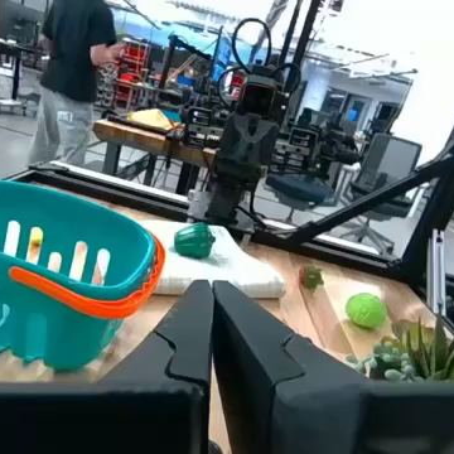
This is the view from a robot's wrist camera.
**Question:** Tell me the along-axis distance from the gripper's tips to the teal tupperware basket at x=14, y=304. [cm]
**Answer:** 16.8 centimeters

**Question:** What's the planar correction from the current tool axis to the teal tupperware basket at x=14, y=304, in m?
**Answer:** Left: 0.134 meters and down: 0.099 meters

